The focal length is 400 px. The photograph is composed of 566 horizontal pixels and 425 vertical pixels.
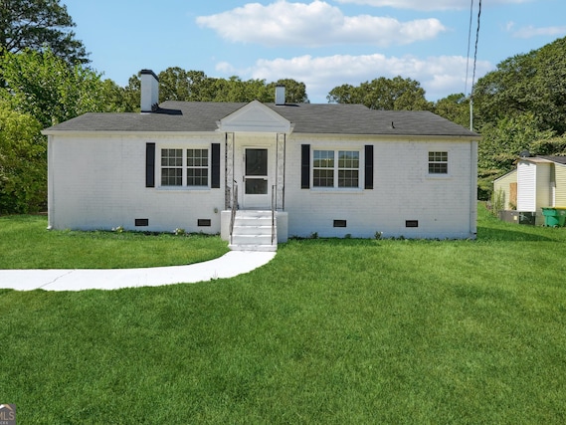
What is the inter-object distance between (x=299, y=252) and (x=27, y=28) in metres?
30.5

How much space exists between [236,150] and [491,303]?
8.63 metres

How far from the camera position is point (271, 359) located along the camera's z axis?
164 inches

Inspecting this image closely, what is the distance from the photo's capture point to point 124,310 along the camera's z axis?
549cm

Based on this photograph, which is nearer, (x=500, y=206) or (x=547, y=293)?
(x=547, y=293)

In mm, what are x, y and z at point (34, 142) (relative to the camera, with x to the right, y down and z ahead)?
(-12094, -3385, 19175)

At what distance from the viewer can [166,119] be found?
13399mm

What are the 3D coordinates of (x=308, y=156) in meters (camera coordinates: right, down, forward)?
(0.81, -1.75, 12.69)

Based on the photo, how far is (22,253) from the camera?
9096 mm

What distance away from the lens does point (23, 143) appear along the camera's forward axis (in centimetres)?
1738

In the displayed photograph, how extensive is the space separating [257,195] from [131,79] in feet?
105

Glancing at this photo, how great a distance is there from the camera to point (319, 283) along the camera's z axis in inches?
279

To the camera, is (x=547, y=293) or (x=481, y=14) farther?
(x=481, y=14)

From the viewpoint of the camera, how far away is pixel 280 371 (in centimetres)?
394

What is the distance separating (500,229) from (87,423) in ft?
53.6

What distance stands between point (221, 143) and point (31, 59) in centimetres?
1792

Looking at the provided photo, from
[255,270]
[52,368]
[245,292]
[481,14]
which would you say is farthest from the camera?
[481,14]

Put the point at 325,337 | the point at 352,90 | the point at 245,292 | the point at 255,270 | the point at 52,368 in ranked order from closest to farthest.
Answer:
the point at 52,368, the point at 325,337, the point at 245,292, the point at 255,270, the point at 352,90

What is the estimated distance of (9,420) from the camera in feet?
10.3

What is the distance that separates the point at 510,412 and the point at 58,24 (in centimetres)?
3663

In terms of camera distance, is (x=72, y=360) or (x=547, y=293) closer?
(x=72, y=360)

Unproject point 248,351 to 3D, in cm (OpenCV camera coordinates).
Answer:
(-38, 151, 435)

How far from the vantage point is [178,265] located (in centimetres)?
843
